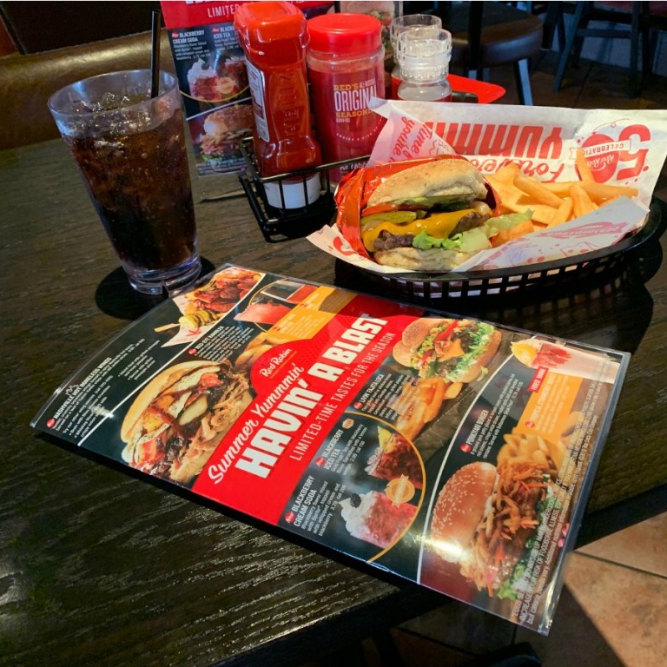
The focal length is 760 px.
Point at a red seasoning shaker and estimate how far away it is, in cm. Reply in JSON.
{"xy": [345, 84], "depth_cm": 58.8}
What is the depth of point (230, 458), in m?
0.42
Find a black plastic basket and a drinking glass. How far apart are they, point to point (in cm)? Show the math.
Black plastic basket: pixel (517, 274), depth ≈ 49.3 cm
Drinking glass: pixel (135, 173), depth ≈ 51.8 cm
Difference across the image ≈ 26.3 cm
Depth difference = 51.8 - 49.3 = 2.5 cm
Distance = sqrt(difference across the image^2 + depth difference^2) = sqrt(26.3^2 + 2.5^2) = 26.4 cm
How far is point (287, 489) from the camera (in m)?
0.40
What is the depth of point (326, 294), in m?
0.53
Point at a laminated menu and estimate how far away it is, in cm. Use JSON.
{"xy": [360, 430], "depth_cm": 42.5}
